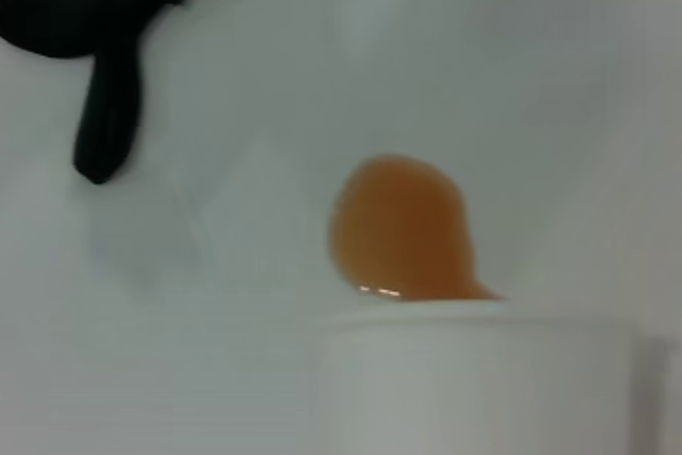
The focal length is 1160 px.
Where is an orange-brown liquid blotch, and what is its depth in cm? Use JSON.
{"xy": [400, 237], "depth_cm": 31.7}
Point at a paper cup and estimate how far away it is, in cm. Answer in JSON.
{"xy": [481, 419], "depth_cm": 23.5}
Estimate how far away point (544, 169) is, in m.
0.32
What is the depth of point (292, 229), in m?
0.32
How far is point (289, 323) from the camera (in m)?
0.32
